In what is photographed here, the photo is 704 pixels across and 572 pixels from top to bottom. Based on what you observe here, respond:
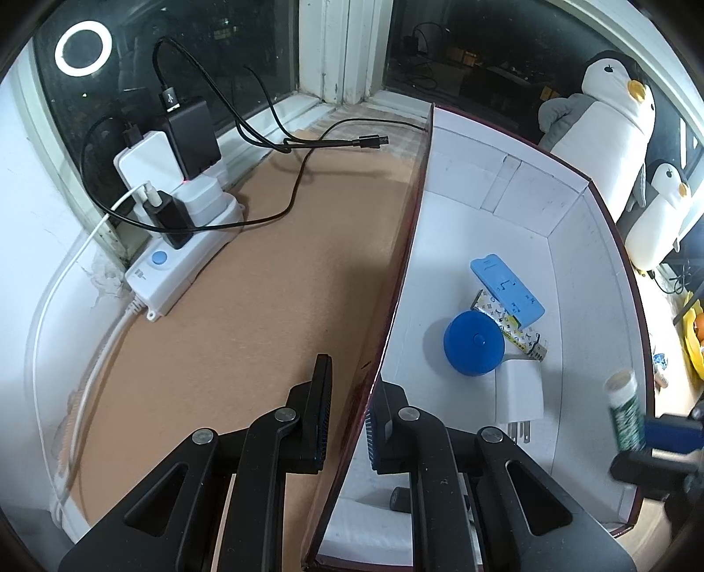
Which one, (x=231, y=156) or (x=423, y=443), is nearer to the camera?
(x=423, y=443)

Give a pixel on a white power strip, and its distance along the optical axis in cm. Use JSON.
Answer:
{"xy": [176, 260], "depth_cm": 18.5}

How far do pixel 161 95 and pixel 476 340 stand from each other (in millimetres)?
306

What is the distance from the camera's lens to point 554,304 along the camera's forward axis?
0.216 meters

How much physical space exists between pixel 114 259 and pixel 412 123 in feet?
1.467

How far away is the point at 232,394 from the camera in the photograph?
166 millimetres

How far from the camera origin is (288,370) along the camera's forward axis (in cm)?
17.8

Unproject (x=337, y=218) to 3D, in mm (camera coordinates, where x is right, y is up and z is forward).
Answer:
(-8, 70, 250)

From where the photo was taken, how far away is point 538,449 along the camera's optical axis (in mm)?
148

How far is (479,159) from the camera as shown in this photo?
0.222 metres

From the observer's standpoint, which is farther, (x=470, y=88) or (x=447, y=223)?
(x=470, y=88)

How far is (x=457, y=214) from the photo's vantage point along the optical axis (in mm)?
262

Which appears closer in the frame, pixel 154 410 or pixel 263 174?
pixel 154 410

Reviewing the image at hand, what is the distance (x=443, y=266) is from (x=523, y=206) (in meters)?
0.136

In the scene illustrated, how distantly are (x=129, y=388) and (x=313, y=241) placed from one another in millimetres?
205

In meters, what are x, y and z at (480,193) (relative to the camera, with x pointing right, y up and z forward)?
(0.146, 0.107, 0.255)

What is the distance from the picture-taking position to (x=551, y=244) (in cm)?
25.0

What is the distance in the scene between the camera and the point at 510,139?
188 millimetres
